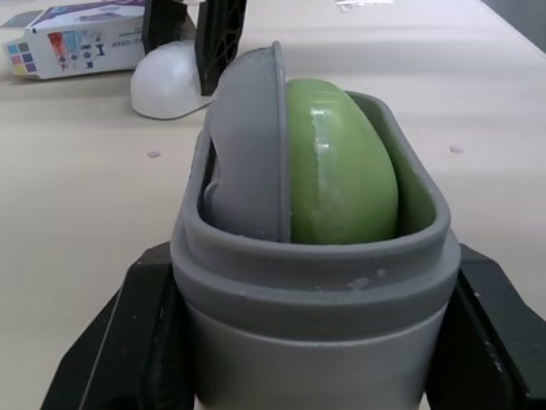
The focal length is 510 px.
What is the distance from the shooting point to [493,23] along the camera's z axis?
0.466 metres

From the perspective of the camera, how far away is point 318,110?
0.076m

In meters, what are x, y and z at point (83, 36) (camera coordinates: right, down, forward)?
(-0.130, -0.115, 0.345)

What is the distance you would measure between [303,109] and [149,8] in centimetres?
27.5

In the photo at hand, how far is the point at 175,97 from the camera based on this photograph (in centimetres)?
30.3

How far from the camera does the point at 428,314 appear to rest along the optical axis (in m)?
0.067

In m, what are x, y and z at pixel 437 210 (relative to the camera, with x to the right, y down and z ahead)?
(0.023, 0.001, 0.070)

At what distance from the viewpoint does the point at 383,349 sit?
0.211 feet

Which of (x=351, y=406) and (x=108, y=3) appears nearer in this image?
(x=351, y=406)

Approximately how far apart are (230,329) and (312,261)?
1.5cm

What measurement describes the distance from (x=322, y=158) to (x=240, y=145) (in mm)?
12

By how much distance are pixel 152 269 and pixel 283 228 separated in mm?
21

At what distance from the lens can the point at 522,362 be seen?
6.1cm

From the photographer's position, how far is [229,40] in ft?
0.975

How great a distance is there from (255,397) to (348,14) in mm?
491

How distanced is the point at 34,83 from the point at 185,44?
142mm

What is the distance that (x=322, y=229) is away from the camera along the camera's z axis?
7.1 centimetres

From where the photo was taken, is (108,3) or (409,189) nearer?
(409,189)

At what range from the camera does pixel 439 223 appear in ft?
0.220

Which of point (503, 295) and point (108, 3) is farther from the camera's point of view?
point (108, 3)

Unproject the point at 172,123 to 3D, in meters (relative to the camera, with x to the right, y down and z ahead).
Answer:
(-0.062, -0.050, 0.312)
